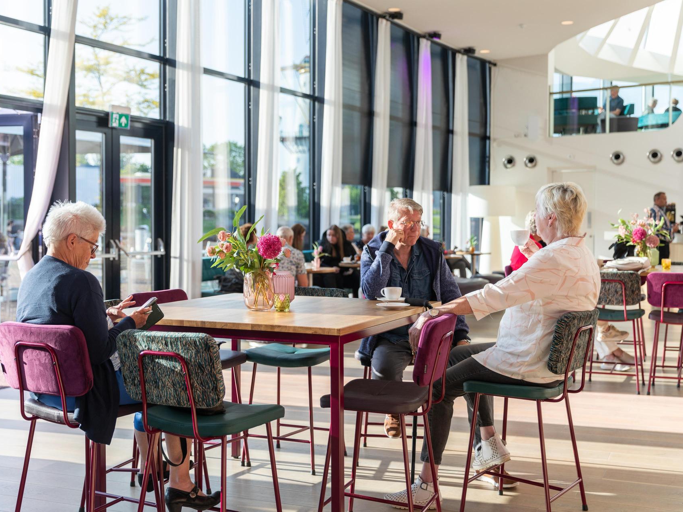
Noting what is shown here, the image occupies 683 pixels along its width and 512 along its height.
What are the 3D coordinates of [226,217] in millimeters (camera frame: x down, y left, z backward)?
(-469, 1391, -8556)

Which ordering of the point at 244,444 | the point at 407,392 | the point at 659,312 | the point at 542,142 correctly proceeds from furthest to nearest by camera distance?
the point at 542,142, the point at 659,312, the point at 244,444, the point at 407,392

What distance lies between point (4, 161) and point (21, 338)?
4.37 m

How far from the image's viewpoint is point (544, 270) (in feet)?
9.50

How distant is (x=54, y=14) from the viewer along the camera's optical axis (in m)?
6.25

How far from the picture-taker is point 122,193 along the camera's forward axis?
7411mm

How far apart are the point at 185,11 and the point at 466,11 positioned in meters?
5.27

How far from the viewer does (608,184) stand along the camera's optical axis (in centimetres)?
1401

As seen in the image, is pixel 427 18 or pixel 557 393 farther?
pixel 427 18

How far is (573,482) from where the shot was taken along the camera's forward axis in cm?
334

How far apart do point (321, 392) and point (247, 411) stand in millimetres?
2780

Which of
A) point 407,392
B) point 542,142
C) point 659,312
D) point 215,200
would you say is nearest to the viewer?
point 407,392

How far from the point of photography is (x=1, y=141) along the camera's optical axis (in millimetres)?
6313

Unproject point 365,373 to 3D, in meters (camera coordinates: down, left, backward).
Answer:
(0.65, -0.13, -3.93)

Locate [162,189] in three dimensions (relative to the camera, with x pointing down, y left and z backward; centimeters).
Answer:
(-75, 200, -788)

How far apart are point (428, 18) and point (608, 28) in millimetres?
6035

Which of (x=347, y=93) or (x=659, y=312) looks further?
(x=347, y=93)

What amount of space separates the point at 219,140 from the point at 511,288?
623cm

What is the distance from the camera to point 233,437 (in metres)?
3.72

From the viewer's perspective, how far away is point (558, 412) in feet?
15.4

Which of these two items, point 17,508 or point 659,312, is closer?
point 17,508

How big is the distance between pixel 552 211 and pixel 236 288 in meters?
4.66

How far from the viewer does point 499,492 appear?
10.7ft
